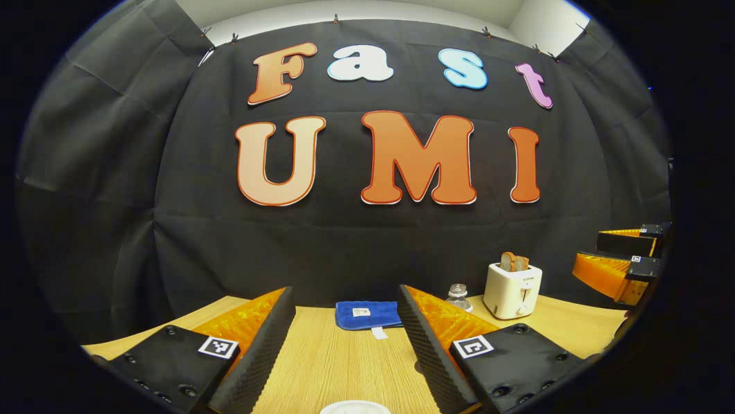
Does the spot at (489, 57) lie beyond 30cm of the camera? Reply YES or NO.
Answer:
YES.
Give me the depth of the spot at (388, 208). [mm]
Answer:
Roughly 636mm.
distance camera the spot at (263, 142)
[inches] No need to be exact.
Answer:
The depth is 24in.
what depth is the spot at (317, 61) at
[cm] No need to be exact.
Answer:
It's 64cm away.
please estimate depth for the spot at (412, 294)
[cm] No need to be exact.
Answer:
It's 14cm away.
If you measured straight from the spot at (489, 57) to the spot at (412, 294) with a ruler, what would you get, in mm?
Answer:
Somewhere around 1127mm.
